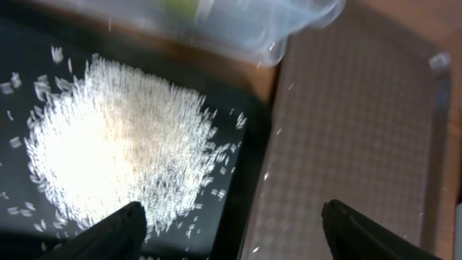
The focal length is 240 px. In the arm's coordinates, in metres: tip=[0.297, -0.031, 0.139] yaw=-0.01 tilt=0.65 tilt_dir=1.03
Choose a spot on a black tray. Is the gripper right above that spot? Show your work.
Black tray: pixel (32, 31)
Spot straight below the gripper: (177, 177)
Gap right in the picture ≈ -0.123 m
Gap up in the picture ≈ 0.123 m
Picture right, in the arm's axes = (cos(yaw), sin(yaw)) = (cos(-0.01), sin(-0.01)) = (1.000, -0.010)
Picture up, in the arm's axes = (-sin(yaw), cos(yaw)) = (0.010, 1.000)
Move = gap right × picture right + gap up × picture up = -0.123 × (1.000, -0.010) + 0.123 × (0.010, 1.000) = (-0.122, 0.124) m
Goal = tip + move = (0.297, -0.031) + (-0.122, 0.124) = (0.175, 0.093) m
Length of the move = √((-0.122)² + 0.124²) = 0.174 m
Lined up (within 0.02 m)? 0.174 ≥ 0.02, so no
